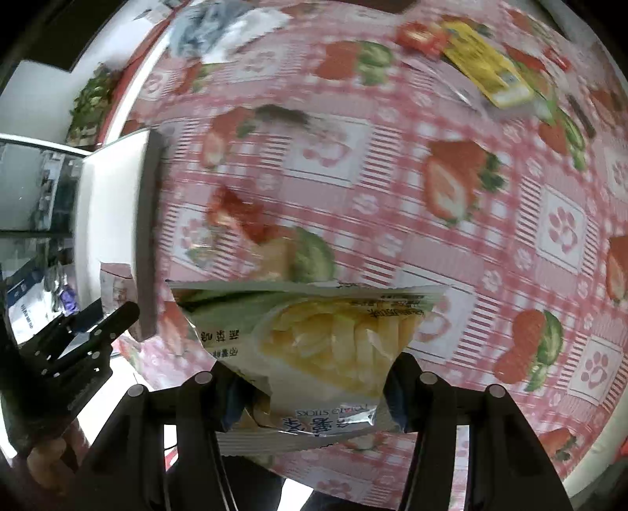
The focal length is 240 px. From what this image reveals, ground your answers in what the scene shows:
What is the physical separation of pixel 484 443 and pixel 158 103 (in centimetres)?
57.5

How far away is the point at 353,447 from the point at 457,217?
0.257 m

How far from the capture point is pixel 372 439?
0.207m

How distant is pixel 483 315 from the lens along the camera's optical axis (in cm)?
17.6

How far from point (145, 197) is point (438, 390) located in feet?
1.312

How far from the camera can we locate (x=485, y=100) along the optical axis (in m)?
0.160

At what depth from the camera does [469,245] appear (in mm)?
180

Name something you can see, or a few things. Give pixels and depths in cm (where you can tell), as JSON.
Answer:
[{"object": "pale green-and-white bag", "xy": [314, 337], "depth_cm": 7.8}, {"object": "worktop", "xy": [431, 118], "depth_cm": 18.3}, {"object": "yellow packet", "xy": [486, 63]}]

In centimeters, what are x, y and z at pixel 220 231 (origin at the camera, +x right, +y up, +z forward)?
(-10.9, 4.3, 25.9)

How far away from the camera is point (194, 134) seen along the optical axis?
0.906 ft

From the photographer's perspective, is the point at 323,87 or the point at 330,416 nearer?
the point at 330,416

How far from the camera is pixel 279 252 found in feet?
0.771

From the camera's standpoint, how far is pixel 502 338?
6.62 inches

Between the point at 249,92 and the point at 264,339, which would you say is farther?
the point at 249,92

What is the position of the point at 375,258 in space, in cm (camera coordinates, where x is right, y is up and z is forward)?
(5.1, 0.9, 20.7)

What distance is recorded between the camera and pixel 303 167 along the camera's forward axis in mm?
226

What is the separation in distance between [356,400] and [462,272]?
160 mm

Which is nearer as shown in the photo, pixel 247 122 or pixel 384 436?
pixel 384 436
